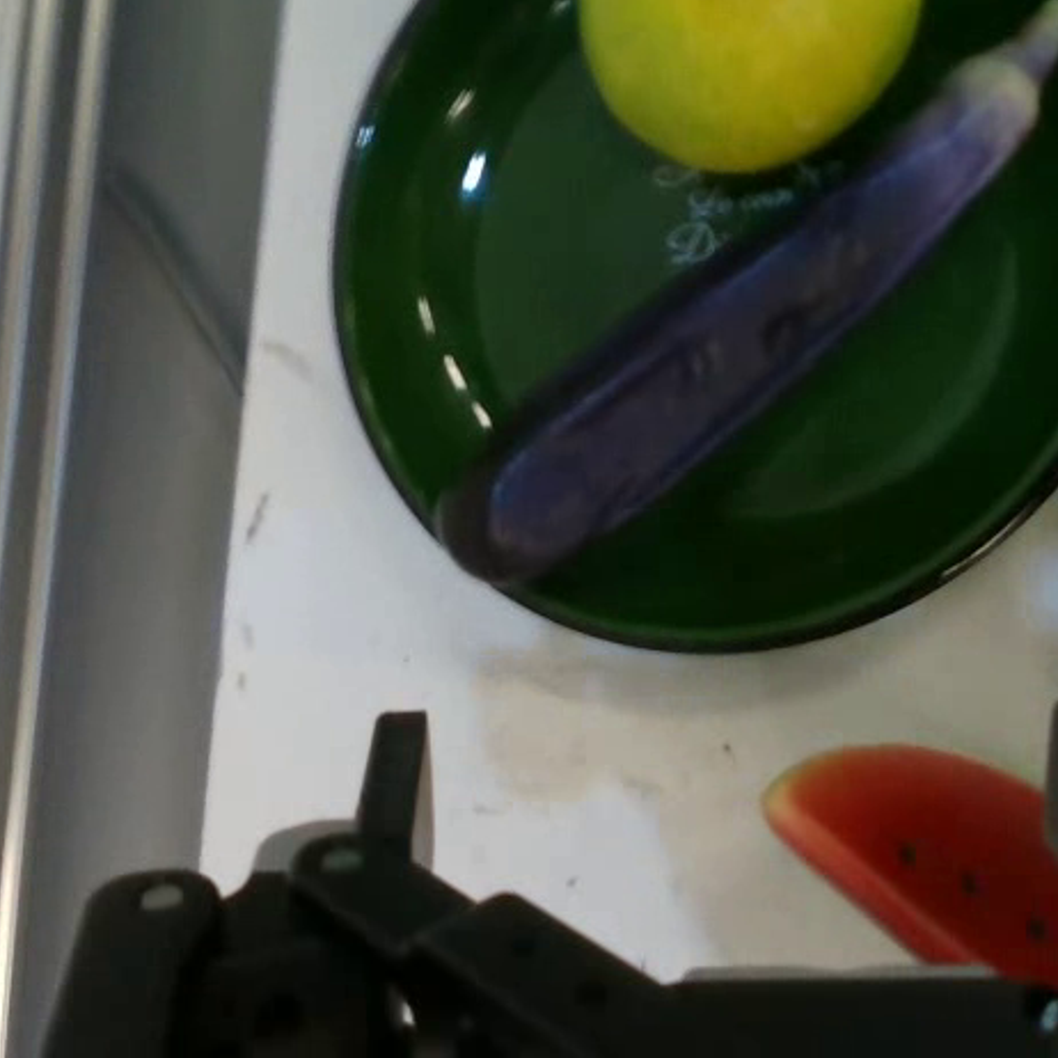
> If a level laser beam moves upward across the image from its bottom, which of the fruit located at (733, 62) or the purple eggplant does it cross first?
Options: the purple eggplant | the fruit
the purple eggplant
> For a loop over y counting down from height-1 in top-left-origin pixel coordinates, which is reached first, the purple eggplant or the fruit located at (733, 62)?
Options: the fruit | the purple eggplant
the purple eggplant
